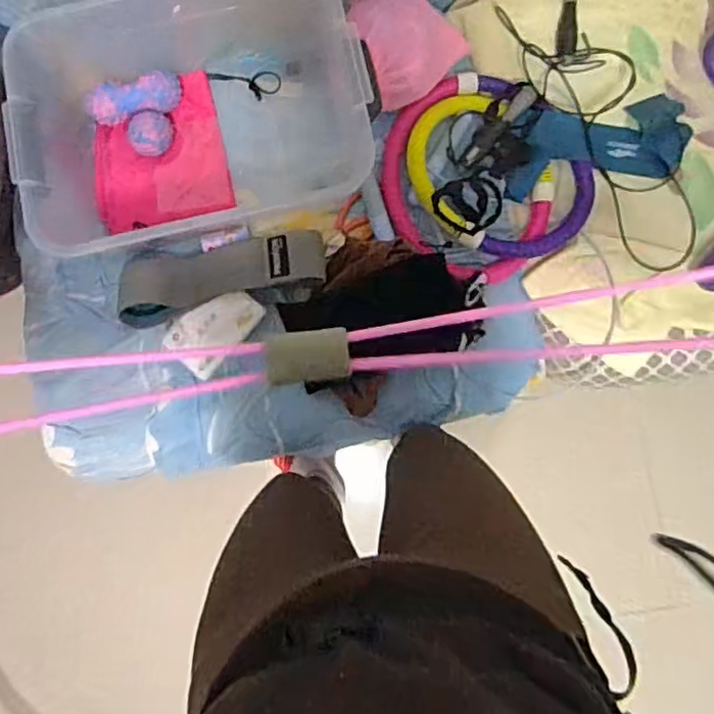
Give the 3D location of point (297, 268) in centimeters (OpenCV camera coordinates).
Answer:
(-8.8, -13.2, 93.5)

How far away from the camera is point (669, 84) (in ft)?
3.30

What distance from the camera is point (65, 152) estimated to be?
0.90 m

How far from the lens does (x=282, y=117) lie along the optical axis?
98.8 cm

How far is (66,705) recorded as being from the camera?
1586 millimetres

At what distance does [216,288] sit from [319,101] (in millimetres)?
343

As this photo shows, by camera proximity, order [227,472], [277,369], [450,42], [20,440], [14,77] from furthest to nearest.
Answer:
[227,472]
[20,440]
[450,42]
[14,77]
[277,369]

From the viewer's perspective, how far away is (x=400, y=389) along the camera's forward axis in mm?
1000

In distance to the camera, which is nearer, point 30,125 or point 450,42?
point 30,125

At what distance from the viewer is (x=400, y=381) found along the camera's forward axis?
39.17 inches

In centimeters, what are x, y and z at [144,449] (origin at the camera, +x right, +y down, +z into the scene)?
(-32.3, 13.3, 100.4)

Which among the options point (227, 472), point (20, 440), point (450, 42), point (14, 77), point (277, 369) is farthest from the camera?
point (227, 472)

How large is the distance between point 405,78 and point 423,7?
0.10m

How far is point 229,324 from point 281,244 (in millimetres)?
138

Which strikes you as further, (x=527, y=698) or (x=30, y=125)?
(x=30, y=125)

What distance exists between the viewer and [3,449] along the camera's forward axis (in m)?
1.45

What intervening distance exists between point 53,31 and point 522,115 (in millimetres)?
700

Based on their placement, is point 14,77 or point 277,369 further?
point 14,77

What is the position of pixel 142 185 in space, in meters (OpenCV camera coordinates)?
(-0.333, -0.263, 0.949)

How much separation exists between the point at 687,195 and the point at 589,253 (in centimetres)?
17.5

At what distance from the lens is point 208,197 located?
98.0 centimetres

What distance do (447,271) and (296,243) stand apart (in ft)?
0.73

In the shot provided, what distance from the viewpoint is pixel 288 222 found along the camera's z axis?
3.245 feet
